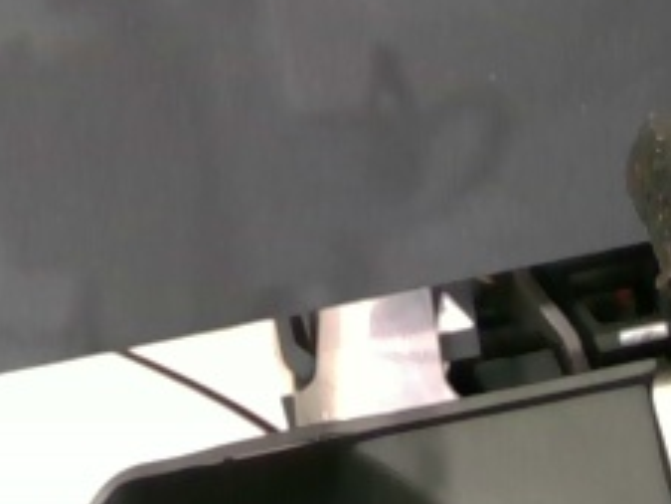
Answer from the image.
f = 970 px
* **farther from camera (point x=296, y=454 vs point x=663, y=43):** point x=296, y=454
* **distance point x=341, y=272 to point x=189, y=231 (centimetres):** 4.9
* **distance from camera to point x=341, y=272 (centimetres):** 30.8
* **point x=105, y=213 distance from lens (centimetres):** 28.7
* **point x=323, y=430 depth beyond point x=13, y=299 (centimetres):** 9.6
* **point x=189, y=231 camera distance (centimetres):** 29.4
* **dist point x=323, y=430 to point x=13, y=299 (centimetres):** 14.4
